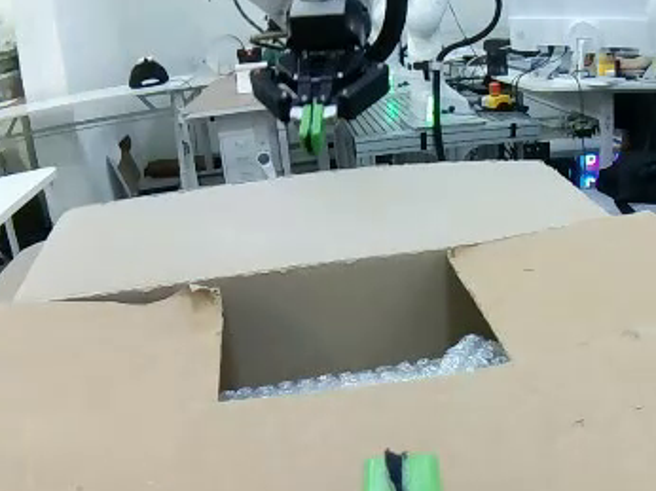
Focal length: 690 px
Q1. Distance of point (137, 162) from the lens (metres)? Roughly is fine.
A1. 5.2 m.

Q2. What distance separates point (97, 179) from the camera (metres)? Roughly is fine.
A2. 4.0 m.

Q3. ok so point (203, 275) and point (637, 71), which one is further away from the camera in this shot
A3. Point (637, 71).

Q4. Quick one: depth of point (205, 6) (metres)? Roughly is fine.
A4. 5.0 m.

